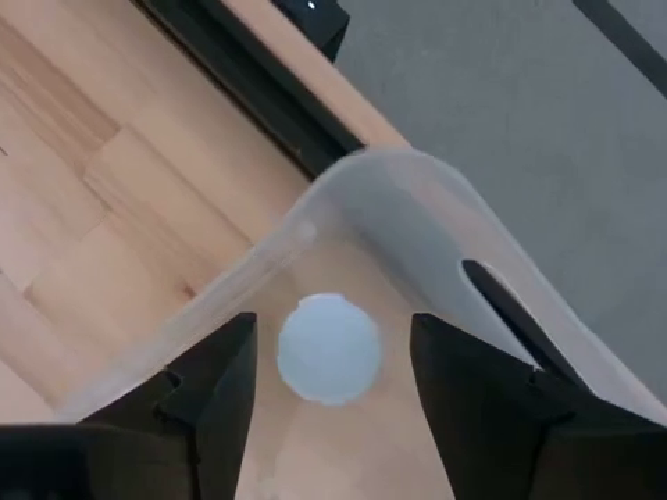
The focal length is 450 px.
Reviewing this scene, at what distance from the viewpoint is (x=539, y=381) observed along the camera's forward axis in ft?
0.241

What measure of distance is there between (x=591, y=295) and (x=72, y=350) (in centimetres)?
117.4

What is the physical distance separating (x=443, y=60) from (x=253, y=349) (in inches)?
44.09

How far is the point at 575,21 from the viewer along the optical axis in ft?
3.744

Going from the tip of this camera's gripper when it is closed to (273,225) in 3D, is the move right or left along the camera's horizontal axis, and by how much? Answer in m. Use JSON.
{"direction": "left", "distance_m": 0.026}

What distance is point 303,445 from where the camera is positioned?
17.3 cm

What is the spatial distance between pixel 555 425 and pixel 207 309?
0.134 meters

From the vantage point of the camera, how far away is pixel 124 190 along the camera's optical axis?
0.548 feet

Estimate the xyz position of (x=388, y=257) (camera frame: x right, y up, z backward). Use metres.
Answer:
(0.021, -0.003, -0.182)

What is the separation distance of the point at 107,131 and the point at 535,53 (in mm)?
1185

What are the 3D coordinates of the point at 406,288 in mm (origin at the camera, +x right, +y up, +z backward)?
(29, -15, -183)

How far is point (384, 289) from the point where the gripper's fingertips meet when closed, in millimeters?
74

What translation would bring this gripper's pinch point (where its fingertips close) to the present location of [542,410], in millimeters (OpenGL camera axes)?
(27, -3, 46)

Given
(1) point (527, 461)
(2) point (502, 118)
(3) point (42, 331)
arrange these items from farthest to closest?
(2) point (502, 118)
(3) point (42, 331)
(1) point (527, 461)

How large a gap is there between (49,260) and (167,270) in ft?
0.145

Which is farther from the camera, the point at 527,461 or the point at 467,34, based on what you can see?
the point at 467,34

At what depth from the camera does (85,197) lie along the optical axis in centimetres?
16.5

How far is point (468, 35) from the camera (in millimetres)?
1090

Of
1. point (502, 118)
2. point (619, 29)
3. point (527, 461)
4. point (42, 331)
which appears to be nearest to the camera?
point (527, 461)

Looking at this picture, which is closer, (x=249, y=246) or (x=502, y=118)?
(x=249, y=246)

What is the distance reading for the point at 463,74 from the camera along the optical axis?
108.1 cm

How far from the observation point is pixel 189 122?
0.568 ft

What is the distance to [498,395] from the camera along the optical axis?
71mm

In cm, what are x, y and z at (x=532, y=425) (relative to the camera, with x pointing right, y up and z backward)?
(2.7, -2.4, -6.3)

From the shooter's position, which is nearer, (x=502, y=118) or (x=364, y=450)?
(x=364, y=450)

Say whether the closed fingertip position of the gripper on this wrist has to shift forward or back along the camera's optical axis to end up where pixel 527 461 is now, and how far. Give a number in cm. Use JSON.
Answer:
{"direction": "back", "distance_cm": 4.4}

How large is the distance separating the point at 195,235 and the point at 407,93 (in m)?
0.976
